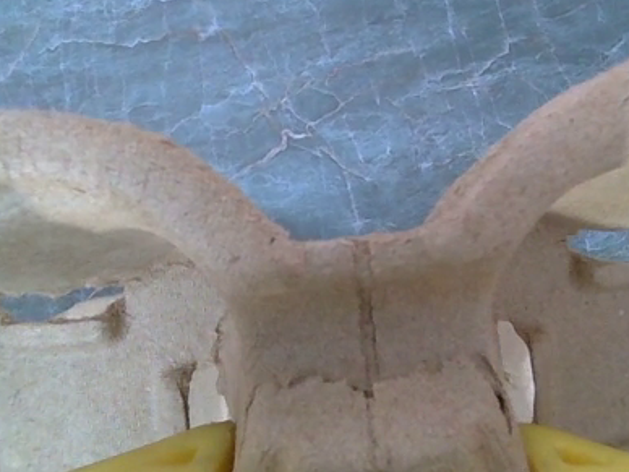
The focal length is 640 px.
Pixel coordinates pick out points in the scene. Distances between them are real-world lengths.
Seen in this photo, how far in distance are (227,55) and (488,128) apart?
5.10 inches

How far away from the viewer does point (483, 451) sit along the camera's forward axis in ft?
0.22

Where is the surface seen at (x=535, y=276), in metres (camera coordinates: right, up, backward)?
(0.036, -0.007, -0.101)

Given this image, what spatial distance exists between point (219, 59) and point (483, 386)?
265 millimetres

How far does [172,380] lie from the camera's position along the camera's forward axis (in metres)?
0.11

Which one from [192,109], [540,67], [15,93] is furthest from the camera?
[15,93]

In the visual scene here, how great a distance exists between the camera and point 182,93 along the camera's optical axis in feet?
1.03

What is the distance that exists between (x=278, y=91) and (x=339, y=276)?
9.39 inches

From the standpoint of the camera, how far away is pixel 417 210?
269 mm

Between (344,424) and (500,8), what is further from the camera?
(500,8)

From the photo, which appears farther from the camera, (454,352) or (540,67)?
(540,67)

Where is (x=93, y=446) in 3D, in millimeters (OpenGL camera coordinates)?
(-37, -36, -113)

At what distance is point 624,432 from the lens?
0.360ft

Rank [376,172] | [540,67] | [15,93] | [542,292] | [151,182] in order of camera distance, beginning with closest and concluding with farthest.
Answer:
[151,182] < [542,292] < [540,67] < [376,172] < [15,93]

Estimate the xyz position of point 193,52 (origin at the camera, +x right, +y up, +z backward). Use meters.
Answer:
(-0.058, 0.089, -0.311)

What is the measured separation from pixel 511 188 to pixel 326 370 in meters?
0.03

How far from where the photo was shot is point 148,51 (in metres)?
0.32

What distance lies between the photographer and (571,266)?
10.1 cm

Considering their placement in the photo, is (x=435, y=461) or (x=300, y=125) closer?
(x=435, y=461)

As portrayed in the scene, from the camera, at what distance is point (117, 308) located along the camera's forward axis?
0.349ft

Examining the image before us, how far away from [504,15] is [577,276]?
7.35 inches

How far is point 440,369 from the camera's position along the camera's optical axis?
0.07 metres

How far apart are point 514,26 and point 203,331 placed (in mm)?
208
